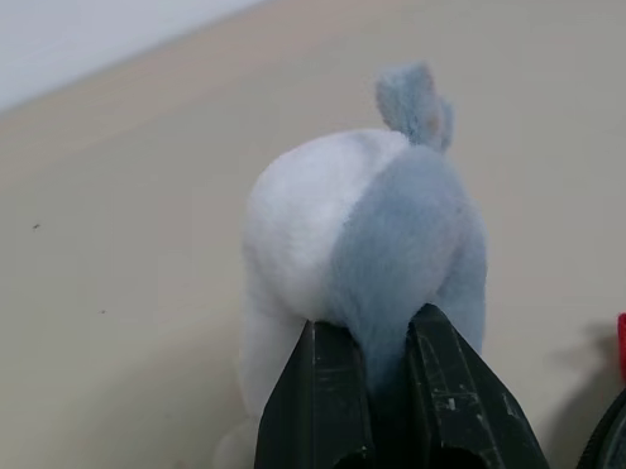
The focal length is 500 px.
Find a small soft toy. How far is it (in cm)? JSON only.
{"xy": [363, 228], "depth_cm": 7.7}
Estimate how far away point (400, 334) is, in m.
0.076
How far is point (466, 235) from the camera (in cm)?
9.5
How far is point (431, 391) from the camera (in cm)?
6.5
